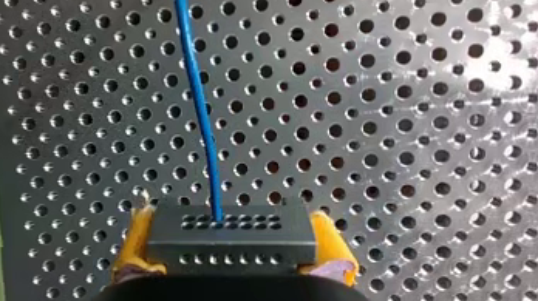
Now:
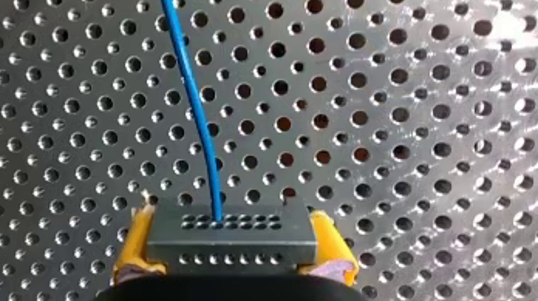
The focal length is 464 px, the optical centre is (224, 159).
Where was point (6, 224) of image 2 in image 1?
[54, 251]
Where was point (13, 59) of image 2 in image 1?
[66, 106]
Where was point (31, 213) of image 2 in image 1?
[77, 241]
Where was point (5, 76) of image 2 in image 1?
[58, 120]
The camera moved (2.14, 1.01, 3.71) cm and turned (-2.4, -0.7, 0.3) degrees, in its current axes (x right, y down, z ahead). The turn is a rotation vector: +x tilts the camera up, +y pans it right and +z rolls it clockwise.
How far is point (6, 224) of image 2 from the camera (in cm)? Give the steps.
In image 1: (54, 251)
Lens distortion: small
Corrected for the turn = (54, 251) rotated by (2.4, 0.7, -0.3) degrees = (62, 231)
Parallax in x = 62 - 6 = 56 px
Pixels from centre = 62 - 224 = -162 px
Depth = (focal length · move right - pixels from centre · move ahead) / parallax = (464 · 2.14 - (-162) · 3.71) / 56 = (992.96 - (-601.02)) / 56 = 1593.98 / 56 = 28.5 cm
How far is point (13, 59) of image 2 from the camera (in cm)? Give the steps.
In image 1: (66, 106)
Lens distortion: small
Corrected for the turn = (66, 106) rotated by (2.4, 0.7, -0.3) degrees = (71, 87)
Parallax in x = 71 - 13 = 58 px
Pixels from centre = 71 - 224 = -153 px
Depth = (focal length · move right - pixels from centre · move ahead) / parallax = (464 · 2.14 - (-153) · 3.71) / 58 = (992.96 - (-567.63)) / 58 = 1560.59 / 58 = 26.9 cm
